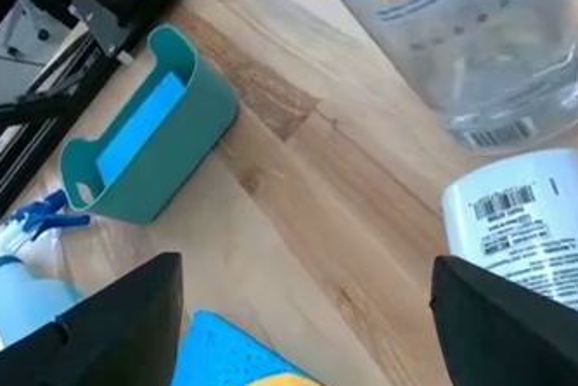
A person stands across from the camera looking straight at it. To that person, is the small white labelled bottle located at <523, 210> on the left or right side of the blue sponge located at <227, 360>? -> left
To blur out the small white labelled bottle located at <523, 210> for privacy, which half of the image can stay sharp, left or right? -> left
